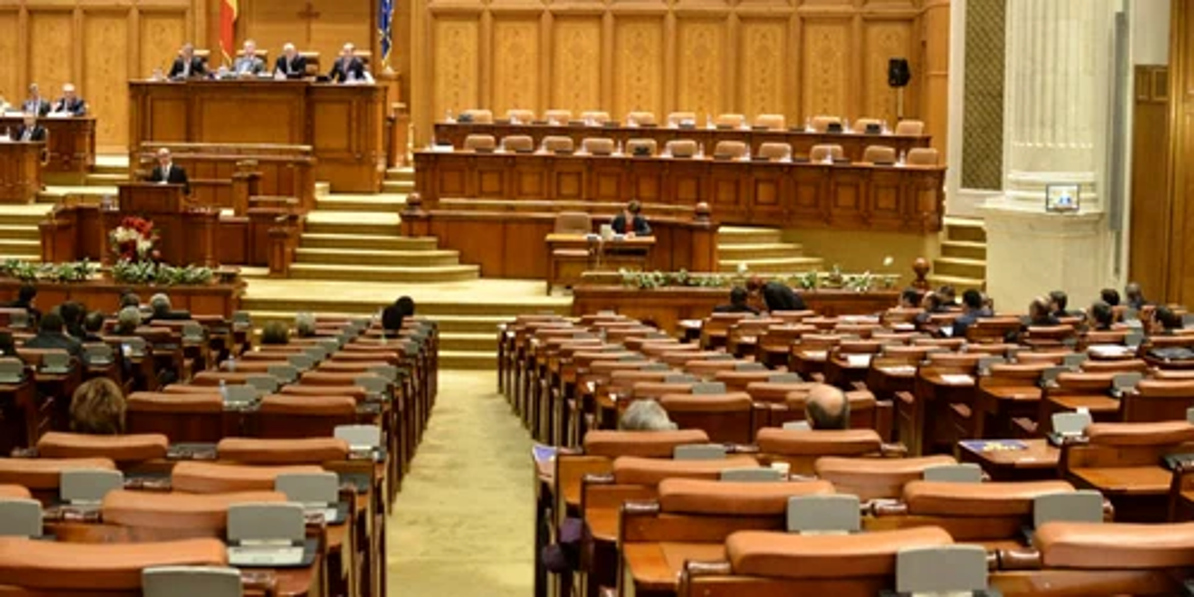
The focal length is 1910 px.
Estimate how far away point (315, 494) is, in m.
6.137
